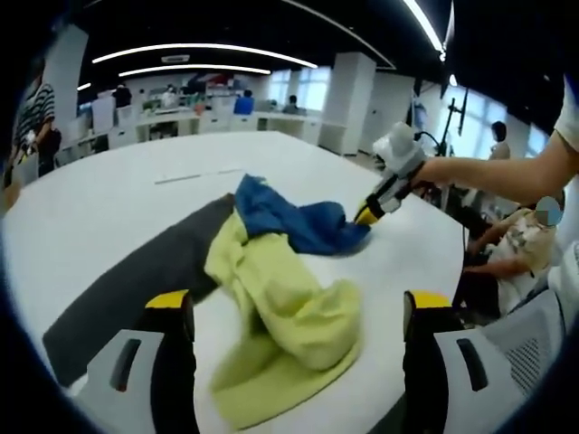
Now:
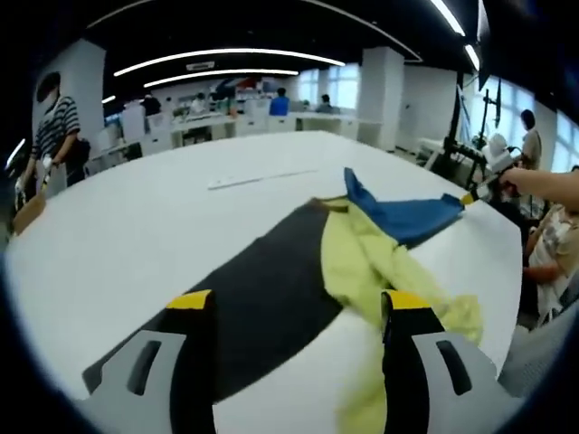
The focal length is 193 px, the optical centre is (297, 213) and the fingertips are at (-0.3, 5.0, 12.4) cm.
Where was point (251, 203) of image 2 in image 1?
[184, 196]
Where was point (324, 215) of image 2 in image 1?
[229, 209]
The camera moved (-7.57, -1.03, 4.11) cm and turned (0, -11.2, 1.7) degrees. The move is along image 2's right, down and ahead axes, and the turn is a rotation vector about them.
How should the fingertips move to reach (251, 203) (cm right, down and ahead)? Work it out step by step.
In image 1: (184, 196)
Lens distortion: too large to triangulate
Estimated depth ≈ 34.3 cm
Right of the camera ≈ -8.5 cm
Down from the camera ≈ -1.7 cm
From the fingertips = (right, down, depth) - fingertips = (-8.5, -1.7, 34.3) - (-0.3, 5.0, 12.4) = (-8.2, -6.7, 21.9) cm
Would the fingertips close on that exact spot? no
